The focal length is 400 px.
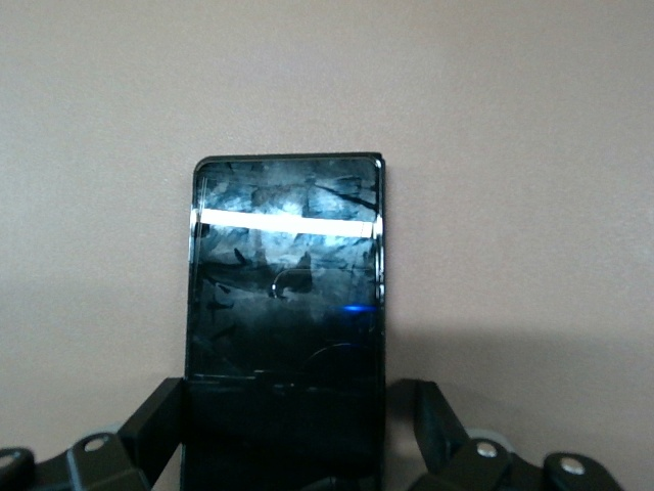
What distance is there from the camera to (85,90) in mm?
169

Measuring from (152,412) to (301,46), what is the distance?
0.482ft

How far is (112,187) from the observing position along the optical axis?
0.165 metres

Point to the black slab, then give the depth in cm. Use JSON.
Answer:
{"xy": [286, 277], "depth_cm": 14.1}

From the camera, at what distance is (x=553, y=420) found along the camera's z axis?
5.60 inches

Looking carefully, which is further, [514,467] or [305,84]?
[305,84]

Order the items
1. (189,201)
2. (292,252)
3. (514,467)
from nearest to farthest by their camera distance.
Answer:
1. (514,467)
2. (292,252)
3. (189,201)

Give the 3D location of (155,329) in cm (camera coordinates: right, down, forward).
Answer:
(-7.0, 3.3, 15.8)

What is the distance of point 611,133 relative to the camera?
0.485ft

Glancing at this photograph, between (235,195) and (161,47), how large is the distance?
0.079 m

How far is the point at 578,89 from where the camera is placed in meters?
0.150

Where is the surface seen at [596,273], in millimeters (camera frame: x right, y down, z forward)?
(99, 10, 145)

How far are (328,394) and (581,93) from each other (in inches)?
5.78

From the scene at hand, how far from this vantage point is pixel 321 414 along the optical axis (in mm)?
134

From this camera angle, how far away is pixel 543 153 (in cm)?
15.0

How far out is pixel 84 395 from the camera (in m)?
0.159

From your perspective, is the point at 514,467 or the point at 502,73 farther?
the point at 502,73

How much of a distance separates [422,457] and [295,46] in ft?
0.553
